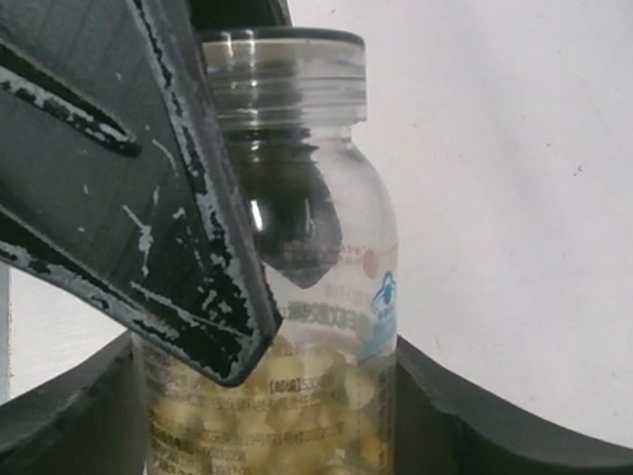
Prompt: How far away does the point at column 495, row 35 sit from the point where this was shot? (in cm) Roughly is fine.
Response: 49

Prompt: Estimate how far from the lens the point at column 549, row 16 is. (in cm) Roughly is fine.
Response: 50

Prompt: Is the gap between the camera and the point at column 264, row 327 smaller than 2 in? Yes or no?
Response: No.

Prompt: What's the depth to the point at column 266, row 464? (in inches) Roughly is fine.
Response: 4

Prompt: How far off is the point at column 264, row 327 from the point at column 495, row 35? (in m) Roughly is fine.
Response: 0.47

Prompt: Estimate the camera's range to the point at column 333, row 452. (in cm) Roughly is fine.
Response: 9

